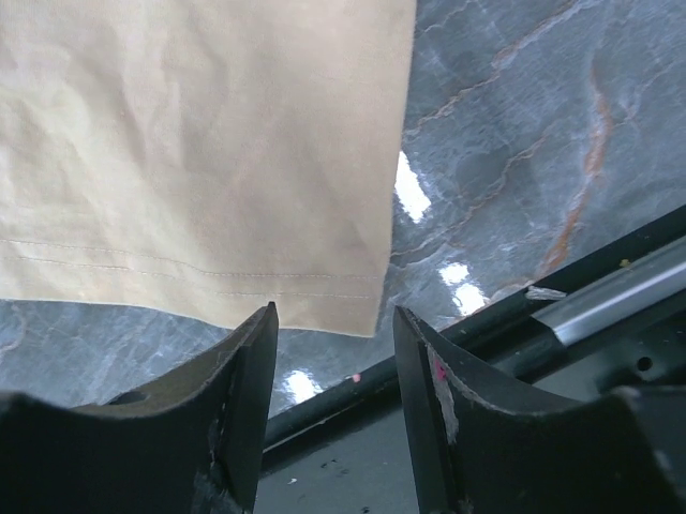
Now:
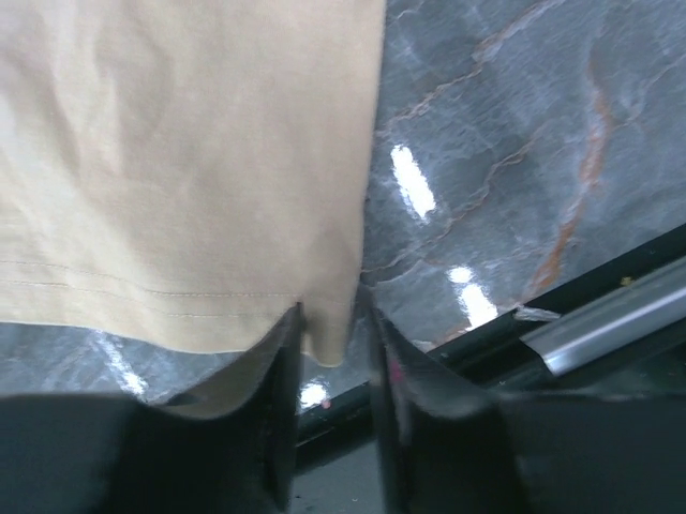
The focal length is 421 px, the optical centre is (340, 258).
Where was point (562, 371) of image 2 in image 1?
[570, 341]
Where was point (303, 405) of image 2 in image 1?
[339, 376]
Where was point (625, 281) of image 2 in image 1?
[623, 262]
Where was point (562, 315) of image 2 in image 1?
[568, 294]
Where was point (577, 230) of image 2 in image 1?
[582, 216]
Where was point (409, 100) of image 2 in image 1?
[436, 102]
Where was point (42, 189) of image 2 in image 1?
[109, 181]
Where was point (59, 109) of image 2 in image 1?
[126, 111]
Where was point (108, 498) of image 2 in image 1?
on the gripper
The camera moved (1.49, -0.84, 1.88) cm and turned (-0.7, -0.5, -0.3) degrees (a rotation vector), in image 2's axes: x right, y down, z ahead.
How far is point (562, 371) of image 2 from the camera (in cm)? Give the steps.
Same point in image 1: (570, 341)
Lens distortion: small
With the camera's turn undone = (570, 341) rotated by (0.7, 0.5, 0.3) degrees = (574, 337)
Parallax in y = 337 − 371 = -34 px
Pixels from centre = 337 − 258 = 79 px
Depth = (focal length × move down − pixels from centre × move ahead) ÷ parallax = (421 × (-0.84) − 79 × 1.88) ÷ (-34) = (-353.64 − 148.52) ÷ (-34) = -502.16 ÷ (-34) = 14.8 cm
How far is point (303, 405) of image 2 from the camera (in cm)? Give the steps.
Same point in image 1: (339, 376)
Lens distortion: small
With the camera's turn undone = (339, 376) rotated by (0.7, 0.5, 0.3) degrees = (342, 370)
Parallax in x = 342 − 303 = 39 px
Pixels from centre = 342 − 340 = 2 px
Depth = (focal length × move right − pixels from centre × move ahead) ÷ parallax = (421 × 1.49 − 2 × 1.88) ÷ 39 = (627.29 − 3.76) ÷ 39 = 623.53 ÷ 39 = 16.0 cm
